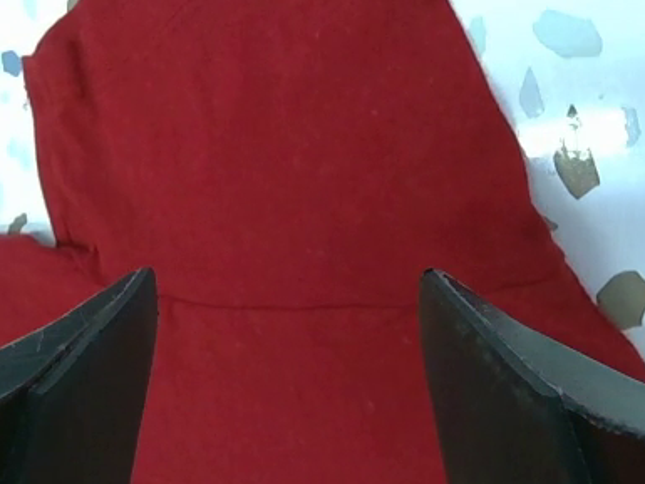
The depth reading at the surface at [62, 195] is 29 cm.
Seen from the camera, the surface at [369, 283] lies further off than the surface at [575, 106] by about 4 cm.
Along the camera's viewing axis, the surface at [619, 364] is 20 cm out.
